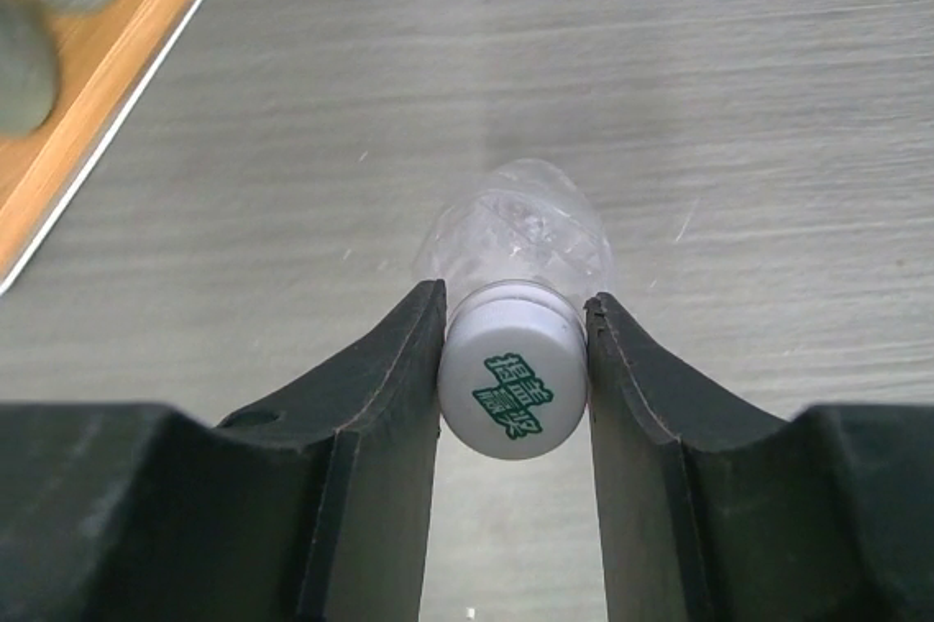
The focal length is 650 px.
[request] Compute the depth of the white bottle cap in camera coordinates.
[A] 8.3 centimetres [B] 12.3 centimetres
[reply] B
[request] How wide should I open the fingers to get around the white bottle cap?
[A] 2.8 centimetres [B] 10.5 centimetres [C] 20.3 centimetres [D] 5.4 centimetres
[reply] A
